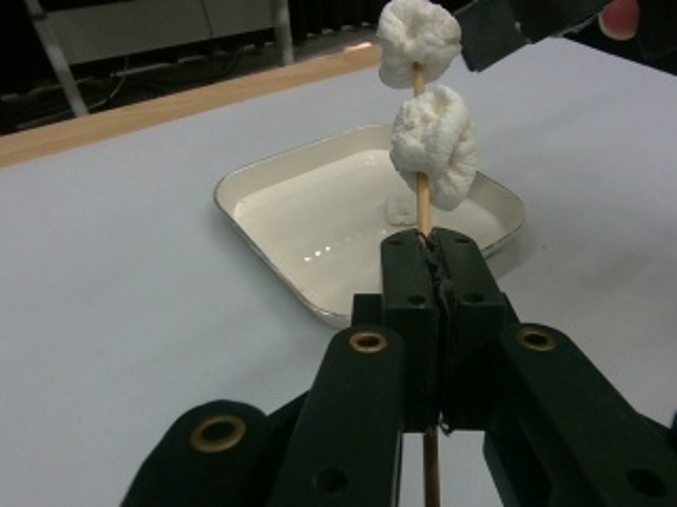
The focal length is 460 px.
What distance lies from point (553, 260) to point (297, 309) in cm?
15.0

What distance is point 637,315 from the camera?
22.7 centimetres

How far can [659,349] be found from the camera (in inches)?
8.34

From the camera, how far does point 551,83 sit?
1.457 ft

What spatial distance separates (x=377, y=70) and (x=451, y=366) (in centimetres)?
44.8

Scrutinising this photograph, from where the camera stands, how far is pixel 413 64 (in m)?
0.119

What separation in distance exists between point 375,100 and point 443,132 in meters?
0.349

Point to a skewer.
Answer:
[422,199]

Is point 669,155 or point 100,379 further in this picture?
point 669,155

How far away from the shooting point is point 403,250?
0.096m

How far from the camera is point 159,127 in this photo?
39.0cm

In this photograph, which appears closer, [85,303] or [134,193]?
[85,303]

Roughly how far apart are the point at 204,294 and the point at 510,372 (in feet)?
0.688

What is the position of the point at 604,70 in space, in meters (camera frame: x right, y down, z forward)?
(0.285, -0.197, 0.466)

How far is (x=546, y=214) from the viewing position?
11.46 inches

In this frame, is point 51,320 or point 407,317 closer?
point 407,317

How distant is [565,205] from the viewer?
0.298 m

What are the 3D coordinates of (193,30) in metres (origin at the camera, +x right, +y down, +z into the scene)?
(-0.511, -0.795, 1.682)
